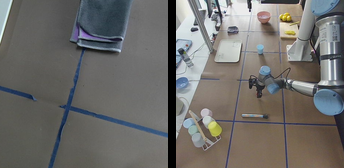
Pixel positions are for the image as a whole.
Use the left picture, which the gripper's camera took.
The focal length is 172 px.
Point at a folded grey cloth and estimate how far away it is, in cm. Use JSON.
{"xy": [102, 21], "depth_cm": 39.5}
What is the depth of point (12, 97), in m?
0.40
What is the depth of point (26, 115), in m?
0.40
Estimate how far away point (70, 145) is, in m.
0.39
